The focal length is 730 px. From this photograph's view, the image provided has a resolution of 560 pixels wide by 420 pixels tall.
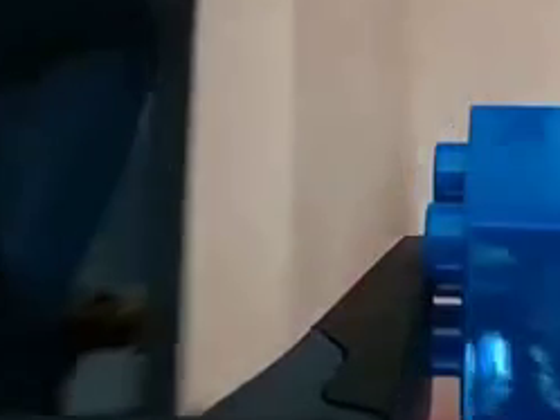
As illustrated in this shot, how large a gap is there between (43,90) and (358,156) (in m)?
0.516

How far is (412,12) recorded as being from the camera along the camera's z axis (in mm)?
267

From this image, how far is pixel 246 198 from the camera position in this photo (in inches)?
11.36

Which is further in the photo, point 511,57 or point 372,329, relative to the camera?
point 511,57

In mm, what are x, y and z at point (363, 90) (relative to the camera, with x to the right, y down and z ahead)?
(31, -45, 272)

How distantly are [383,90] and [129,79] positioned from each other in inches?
19.05

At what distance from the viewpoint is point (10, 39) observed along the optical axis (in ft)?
2.146

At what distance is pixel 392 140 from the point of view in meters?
0.264

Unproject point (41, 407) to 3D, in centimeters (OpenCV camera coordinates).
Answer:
(-19.5, 16.5, 69.4)

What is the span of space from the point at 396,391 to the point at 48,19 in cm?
62.9

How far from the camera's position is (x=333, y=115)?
27.6 centimetres

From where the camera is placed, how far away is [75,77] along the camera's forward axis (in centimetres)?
71.5

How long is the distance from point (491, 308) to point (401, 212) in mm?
180

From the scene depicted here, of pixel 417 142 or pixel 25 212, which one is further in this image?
pixel 25 212

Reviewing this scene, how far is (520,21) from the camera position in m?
0.248

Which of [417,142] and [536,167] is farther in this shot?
[417,142]

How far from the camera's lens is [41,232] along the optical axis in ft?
2.336

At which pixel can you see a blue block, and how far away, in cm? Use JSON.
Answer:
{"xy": [547, 250], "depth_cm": 7.6}
